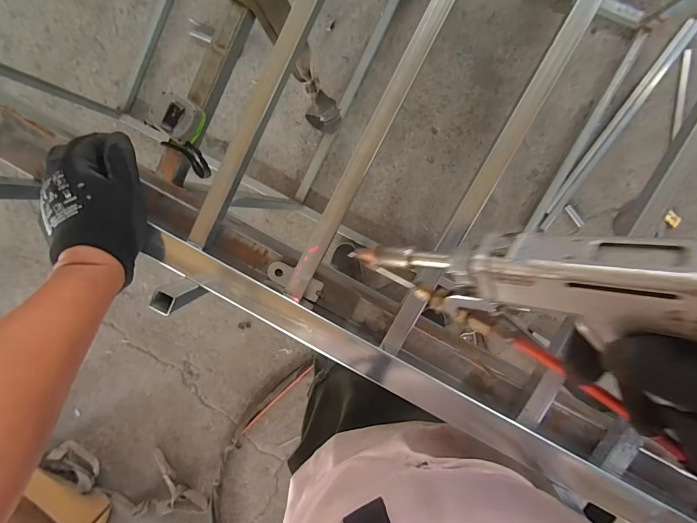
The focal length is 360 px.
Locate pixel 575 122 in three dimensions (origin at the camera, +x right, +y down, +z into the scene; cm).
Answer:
(72.7, -45.0, 117.6)

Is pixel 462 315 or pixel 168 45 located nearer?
pixel 462 315

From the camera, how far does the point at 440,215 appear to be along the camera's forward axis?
1.256 m

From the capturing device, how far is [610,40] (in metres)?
1.139

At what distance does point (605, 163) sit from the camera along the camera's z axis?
1182mm

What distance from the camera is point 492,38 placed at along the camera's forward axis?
1.154 metres

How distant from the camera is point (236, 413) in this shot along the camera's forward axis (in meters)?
1.417

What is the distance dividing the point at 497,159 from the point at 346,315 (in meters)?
1.047

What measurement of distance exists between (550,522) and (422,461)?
11.3 cm

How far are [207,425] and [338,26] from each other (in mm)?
1579

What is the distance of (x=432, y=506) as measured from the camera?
0.268 metres

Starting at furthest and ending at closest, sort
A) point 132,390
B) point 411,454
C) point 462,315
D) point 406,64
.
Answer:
point 132,390 → point 411,454 → point 406,64 → point 462,315

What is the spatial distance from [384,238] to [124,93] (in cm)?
111.8

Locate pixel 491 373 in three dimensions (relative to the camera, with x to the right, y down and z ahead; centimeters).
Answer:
(14.3, 11.2, 37.7)

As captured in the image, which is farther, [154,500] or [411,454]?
[154,500]

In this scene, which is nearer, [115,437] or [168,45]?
[168,45]

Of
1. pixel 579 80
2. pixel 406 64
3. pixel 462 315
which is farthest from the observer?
pixel 579 80

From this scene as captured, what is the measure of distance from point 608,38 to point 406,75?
124.9 centimetres

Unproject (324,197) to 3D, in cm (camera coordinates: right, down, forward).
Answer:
(-8.9, -23.2, 126.9)

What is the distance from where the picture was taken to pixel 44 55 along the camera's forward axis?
1.298 m

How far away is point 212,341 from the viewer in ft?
4.540

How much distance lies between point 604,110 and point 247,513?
6.405 ft

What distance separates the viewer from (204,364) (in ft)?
4.596
